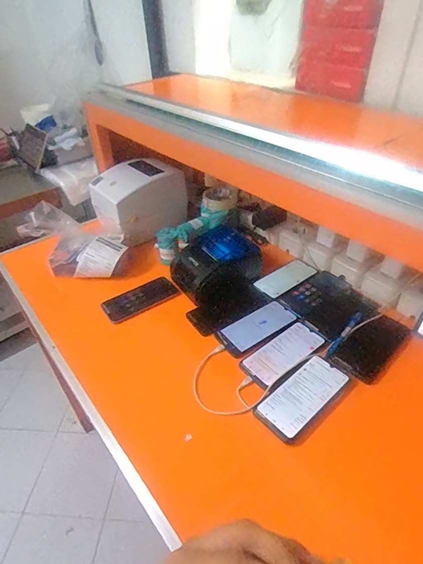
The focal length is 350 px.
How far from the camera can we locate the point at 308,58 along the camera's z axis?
74.9cm

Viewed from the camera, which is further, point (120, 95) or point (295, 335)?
point (120, 95)

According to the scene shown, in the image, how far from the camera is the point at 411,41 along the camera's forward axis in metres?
0.623

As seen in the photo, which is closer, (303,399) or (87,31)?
(303,399)

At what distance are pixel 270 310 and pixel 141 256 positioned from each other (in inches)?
13.98

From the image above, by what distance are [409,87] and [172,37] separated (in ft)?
2.421

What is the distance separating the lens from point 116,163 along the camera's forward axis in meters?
1.009

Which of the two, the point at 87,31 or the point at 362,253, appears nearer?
the point at 362,253

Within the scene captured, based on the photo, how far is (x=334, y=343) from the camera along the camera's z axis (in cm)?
65.9

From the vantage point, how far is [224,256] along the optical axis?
806mm

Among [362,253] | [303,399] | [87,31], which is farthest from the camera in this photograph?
[87,31]

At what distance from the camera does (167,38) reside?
1.077 metres

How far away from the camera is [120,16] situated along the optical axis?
1.484 metres

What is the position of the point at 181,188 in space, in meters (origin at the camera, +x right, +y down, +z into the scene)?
(-0.083, -0.259, 0.972)

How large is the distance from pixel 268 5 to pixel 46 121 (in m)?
1.638

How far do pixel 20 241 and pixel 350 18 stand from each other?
33.62 inches

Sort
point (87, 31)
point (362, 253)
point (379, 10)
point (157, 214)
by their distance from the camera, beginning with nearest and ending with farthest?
point (379, 10) → point (362, 253) → point (157, 214) → point (87, 31)

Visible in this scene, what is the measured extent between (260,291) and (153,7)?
90.6 cm

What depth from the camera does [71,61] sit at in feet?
5.384

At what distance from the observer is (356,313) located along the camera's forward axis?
0.707 meters

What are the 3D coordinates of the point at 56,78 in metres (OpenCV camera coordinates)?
(-0.737, -0.969, 1.669)

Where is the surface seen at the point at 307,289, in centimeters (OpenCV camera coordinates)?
(21.6, 1.7, 78.8)

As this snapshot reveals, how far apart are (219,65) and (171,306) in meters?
0.768
